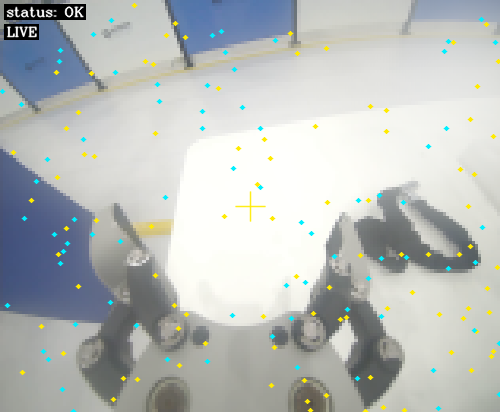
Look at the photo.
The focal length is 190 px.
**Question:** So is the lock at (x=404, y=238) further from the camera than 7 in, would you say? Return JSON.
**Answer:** {"result": true}

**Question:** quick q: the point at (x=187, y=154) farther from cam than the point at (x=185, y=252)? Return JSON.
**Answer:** {"result": true}

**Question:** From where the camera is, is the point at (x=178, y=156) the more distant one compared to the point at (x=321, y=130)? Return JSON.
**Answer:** {"result": true}

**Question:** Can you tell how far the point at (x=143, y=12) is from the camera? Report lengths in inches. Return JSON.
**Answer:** {"result_in": 78.7}

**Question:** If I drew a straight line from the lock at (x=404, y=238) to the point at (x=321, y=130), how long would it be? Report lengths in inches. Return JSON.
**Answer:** {"result_in": 12.0}

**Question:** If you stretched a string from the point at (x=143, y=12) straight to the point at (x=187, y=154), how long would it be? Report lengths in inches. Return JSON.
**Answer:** {"result_in": 110.7}

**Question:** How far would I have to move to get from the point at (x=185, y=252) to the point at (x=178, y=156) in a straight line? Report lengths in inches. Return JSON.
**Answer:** {"result_in": 50.3}

